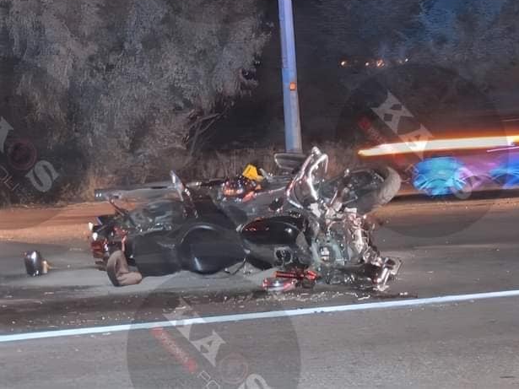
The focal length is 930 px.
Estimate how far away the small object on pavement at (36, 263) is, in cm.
1070.3
